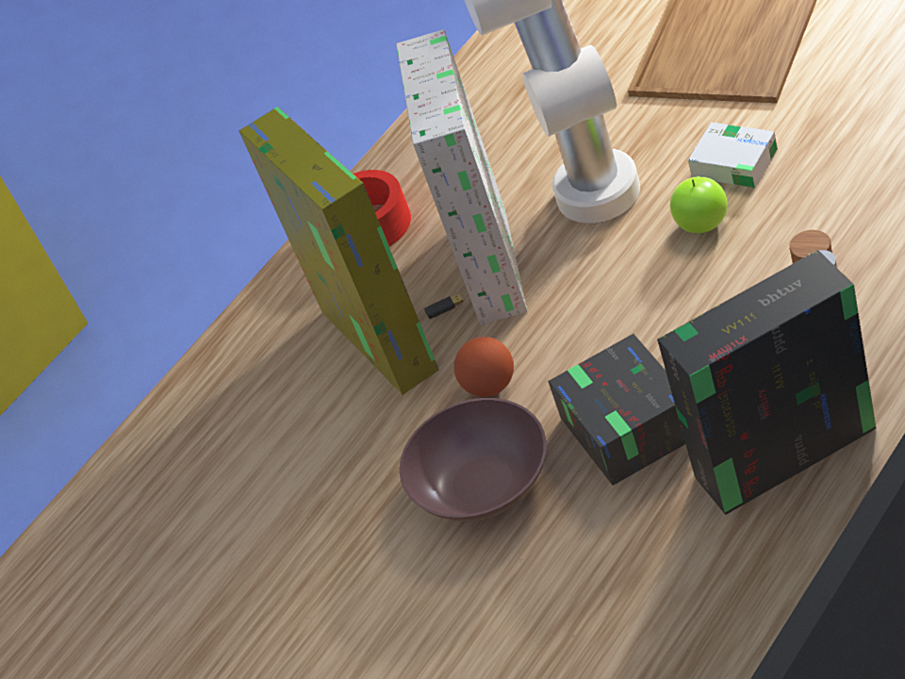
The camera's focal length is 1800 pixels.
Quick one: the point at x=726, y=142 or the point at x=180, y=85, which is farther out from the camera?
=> The point at x=180, y=85, by depth.
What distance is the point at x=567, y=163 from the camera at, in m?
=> 2.13 m from the camera.
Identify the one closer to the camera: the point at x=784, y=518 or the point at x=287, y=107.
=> Going with the point at x=784, y=518.
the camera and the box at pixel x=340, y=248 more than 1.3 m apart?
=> Yes
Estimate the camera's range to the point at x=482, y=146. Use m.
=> It's roughly 2.11 m from the lens.
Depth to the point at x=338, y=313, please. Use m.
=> 2.09 m, roughly.
